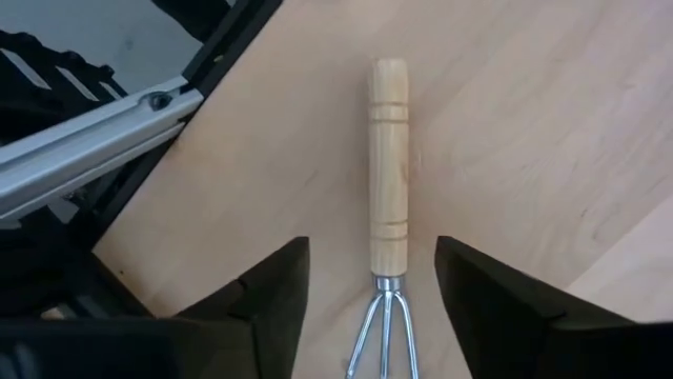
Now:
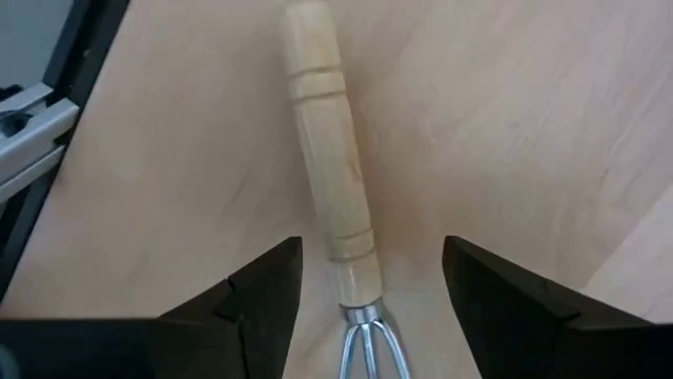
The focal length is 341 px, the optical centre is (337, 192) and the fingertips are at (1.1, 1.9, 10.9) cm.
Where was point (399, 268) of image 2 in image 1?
[422, 254]
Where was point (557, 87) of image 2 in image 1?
[559, 144]
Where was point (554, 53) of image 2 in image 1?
[561, 119]
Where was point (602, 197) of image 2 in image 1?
[580, 230]
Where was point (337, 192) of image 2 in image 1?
[387, 189]
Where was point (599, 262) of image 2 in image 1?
[573, 277]
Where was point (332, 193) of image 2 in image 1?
[384, 189]
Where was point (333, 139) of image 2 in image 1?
[394, 152]
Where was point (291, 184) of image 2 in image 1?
[351, 180]
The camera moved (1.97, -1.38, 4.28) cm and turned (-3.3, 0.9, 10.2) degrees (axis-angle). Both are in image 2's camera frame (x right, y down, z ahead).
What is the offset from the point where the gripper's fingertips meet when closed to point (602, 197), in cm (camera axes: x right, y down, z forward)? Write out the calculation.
In image 1: (580, 230)
Lens distortion: small
With the camera's turn undone = (580, 230) rotated by (3.3, -0.9, -10.2) degrees = (573, 167)
Parallax in y = 167 - 197 = -30 px
Pixels from centre = 167 - 192 = -25 px
Depth = (focal length * move down - pixels from centre * move ahead) / parallax = (341 * (-1.38) - (-25) * 4.28) / (-30) = (-470.58 - (-107)) / (-30) = -363.58 / (-30) = 12.1 cm
Right of the camera = (x - centre x) * depth / focal length = (602 - 337) * 12.1 / 341 = 9.4 cm
Down from the camera = (y - centre y) * depth / focal length = (197 - 192) * 12.1 / 341 = 0.2 cm
Offset = (right, down, depth) - fingertips = (9.4, 0.2, 12.1) - (1.1, 1.9, 10.9) = (8.3, -1.7, 1.2) cm
Is that point where the fingertips would close? no
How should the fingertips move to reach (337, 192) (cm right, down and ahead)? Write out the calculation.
In image 1: (387, 189)
Lens distortion: small
With the camera's turn undone = (387, 189) rotated by (3.3, -0.9, -10.2) degrees = (379, 161)
Parallax in x = 379 - 337 = 42 px
Pixels from centre = 379 - 337 = 42 px
Depth = (focal length * move right - pixels from centre * move ahead) / parallax = (341 * 1.97 - 42 * 4.28) / 42 = (671.77 - 179.76) / 42 = 492.01 / 42 = 11.7 cm
Right of the camera = (x - centre x) * depth / focal length = (337 - 337) * 11.7 / 341 = 0.0 cm
Down from the camera = (y - centre y) * depth / focal length = (192 - 192) * 11.7 / 341 = 0.0 cm
Offset = (right, down, depth) - fingertips = (0.0, 0.0, 11.7) - (1.1, 1.9, 10.9) = (-1.1, -1.9, 0.8) cm
Is that point where the fingertips would close? maybe
